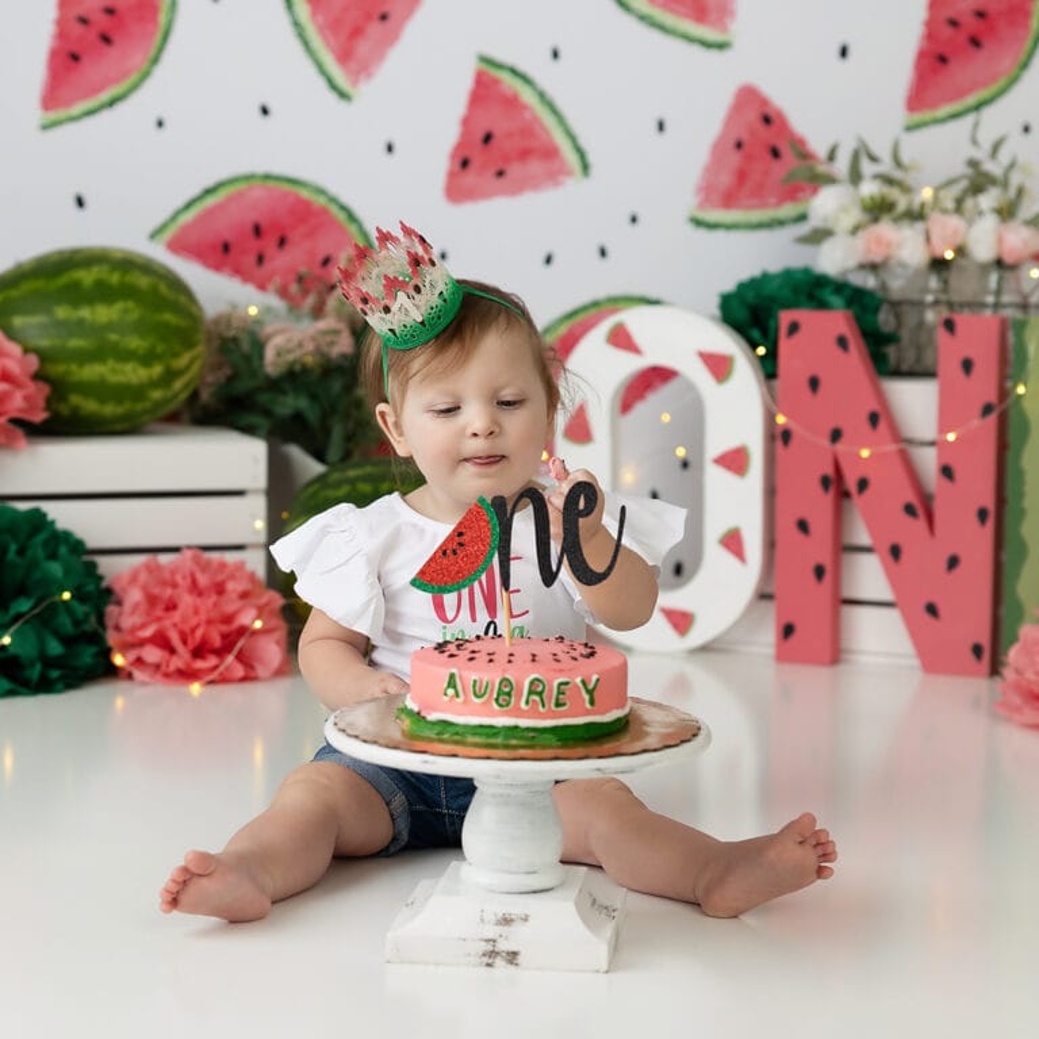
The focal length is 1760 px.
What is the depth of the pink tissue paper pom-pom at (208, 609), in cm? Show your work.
Edge pixels: (105, 618), (284, 617)
Actual size ≈ 33.3 cm
Apparent size = √((284 - 105)² + (618 - 617)²) = 179 px
Distance = focal length × actual size / apparent size = 1760 × 33.3 / 179 = 327.4 cm
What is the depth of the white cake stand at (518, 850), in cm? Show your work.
Edge pixels: (326, 741), (709, 741)
Actual size ≈ 39.6 cm
Apparent size = 709 - 326 = 383 px
Distance = focal length × actual size / apparent size = 1760 × 39.6 / 383 = 182.0 cm
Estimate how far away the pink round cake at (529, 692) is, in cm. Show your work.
Edge pixels: (407, 692), (628, 692)
Actual size ≈ 22.0 cm
Apparent size = 628 - 407 = 221 px
Distance = focal length × actual size / apparent size = 1760 × 22.0 / 221 = 175.2 cm
